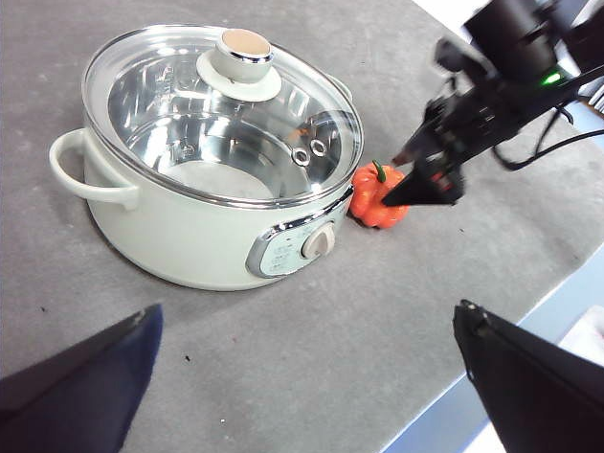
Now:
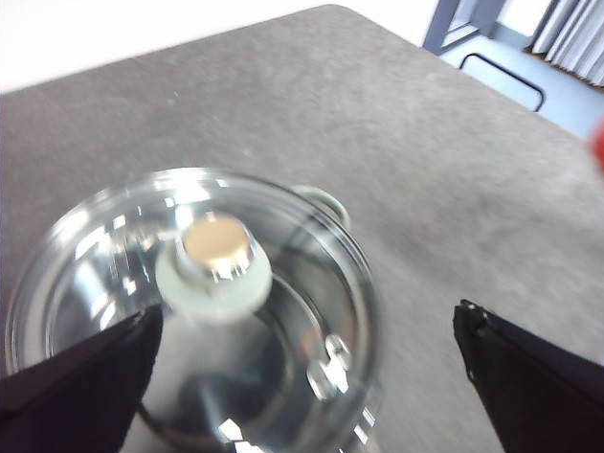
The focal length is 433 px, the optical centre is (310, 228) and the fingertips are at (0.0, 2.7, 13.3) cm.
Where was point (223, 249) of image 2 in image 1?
[250, 51]
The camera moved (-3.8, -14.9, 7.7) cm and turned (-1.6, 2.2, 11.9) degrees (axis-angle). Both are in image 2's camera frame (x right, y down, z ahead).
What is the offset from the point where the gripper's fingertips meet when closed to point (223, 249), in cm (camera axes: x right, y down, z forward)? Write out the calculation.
Same point in image 1: (250, 51)
Lens distortion: small
Without the rotation = (250, 51) rotated by (1.6, -2.2, -11.9) degrees = (195, 54)
Shift in y = 54 - 249 = -195 px
Pixels from centre = 54 - 228 = -174 px
Depth = (focal length * move down - pixels from centre * move ahead) / shift = (433 * (-14.9) - (-174) * 7.7) / (-195) = (-6451.7 - (-1339.8)) / (-195) = -5111.9 / (-195) = 26.2 cm
Right of the camera = (x - centre x) * depth / focal length = (223 - 310) * 26.2 / 433 = -5.3 cm
Down from the camera = (y - centre y) * depth / focal length = (249 - 228) * 26.2 / 433 = 1.3 cm
Offset = (right, down, depth) - fingertips = (-5.3, 1.3, 26.2) - (0.0, 2.7, 13.3) = (-5.3, -1.4, 12.9) cm
Is that point where the fingertips would close? no
